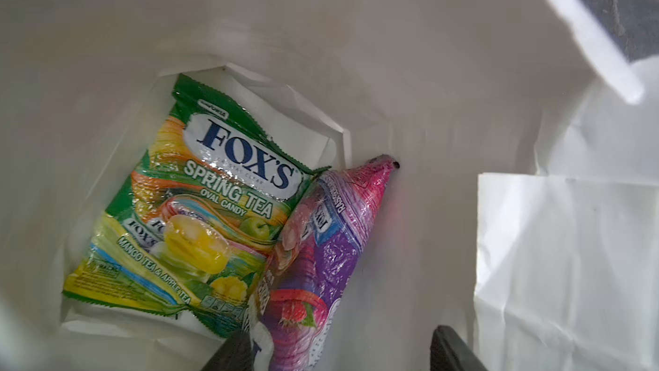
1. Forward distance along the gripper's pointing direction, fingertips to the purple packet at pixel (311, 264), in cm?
roughly 6.3 cm
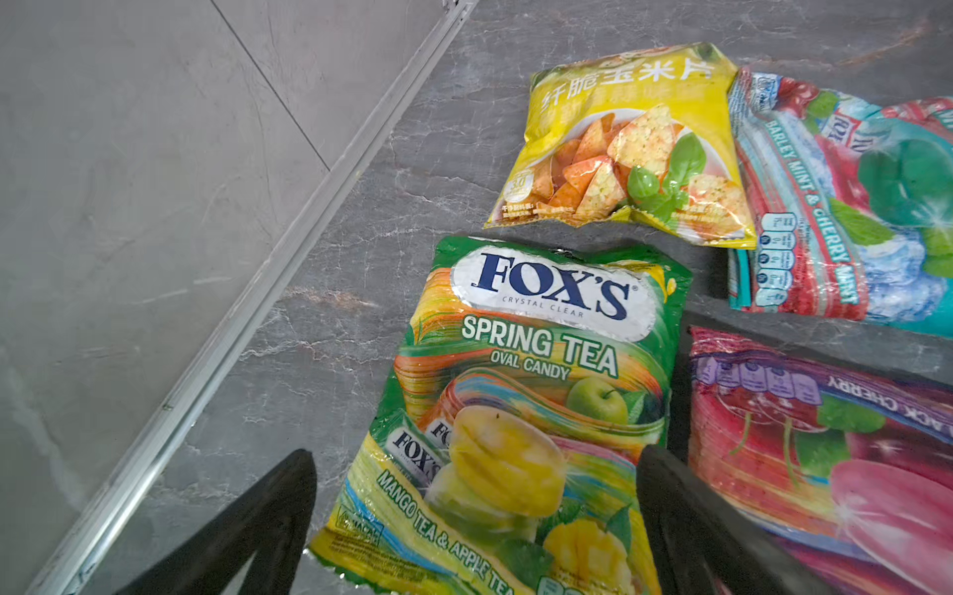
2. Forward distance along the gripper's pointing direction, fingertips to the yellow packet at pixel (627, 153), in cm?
roughly 11.4 cm
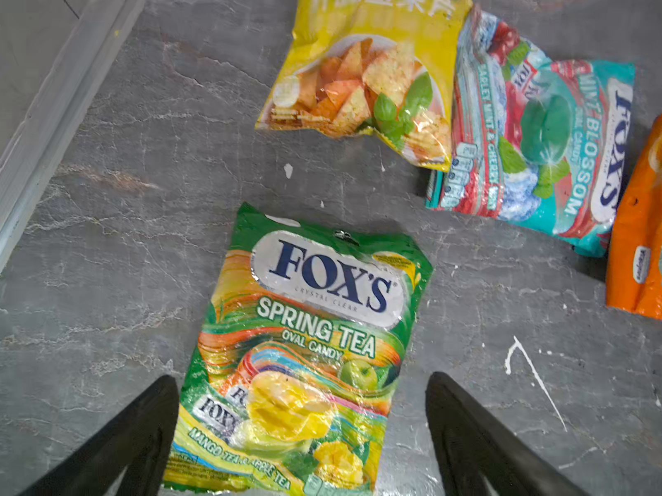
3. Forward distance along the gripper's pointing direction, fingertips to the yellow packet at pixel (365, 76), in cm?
roughly 12.8 cm
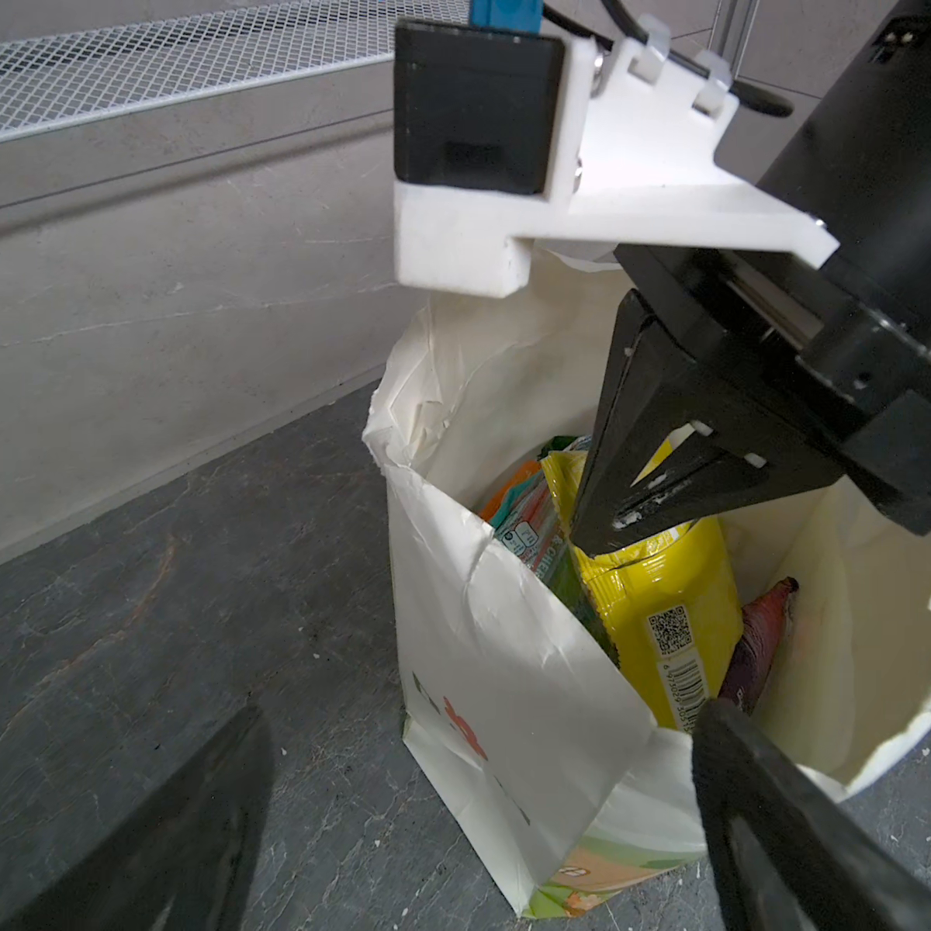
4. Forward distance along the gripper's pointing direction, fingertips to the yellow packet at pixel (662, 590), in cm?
roughly 9.9 cm
